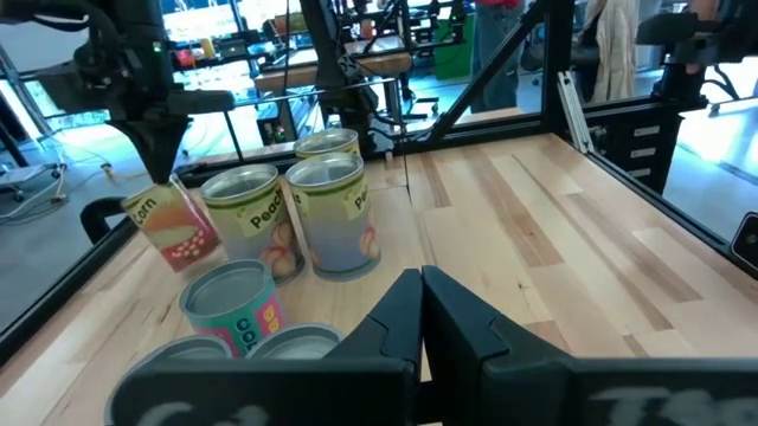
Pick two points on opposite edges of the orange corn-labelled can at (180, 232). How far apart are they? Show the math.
Physical span ≈ 10.3 cm
Endpoints: (147, 188), (200, 259)
Apparent span = sqrt((200 - 147)^2 + (259 - 188)^2) = 89 px
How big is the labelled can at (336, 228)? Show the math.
Physical span ≈ 11.5 cm
Endpoints: (322, 155), (346, 280)
Apparent span = sqrt((346 - 322)^2 + (280 - 155)^2) = 127 px
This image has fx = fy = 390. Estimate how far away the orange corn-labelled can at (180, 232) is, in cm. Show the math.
Distance from the camera = focal length * physical span / apparent span = 390 * 10.3 / 89 = 45.1 cm
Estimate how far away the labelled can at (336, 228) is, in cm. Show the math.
Distance from the camera = focal length * physical span / apparent span = 390 * 11.5 / 127 = 35.3 cm
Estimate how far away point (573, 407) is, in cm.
3.7
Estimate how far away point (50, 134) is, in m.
3.876
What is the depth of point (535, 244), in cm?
43.2
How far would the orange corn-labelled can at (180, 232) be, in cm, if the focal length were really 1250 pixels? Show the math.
Distance from the camera = focal length * physical span / apparent span = 1250 * 10.3 / 89 = 144.7 cm
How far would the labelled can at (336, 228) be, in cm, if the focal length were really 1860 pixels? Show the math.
Distance from the camera = focal length * physical span / apparent span = 1860 * 11.5 / 127 = 168.4 cm
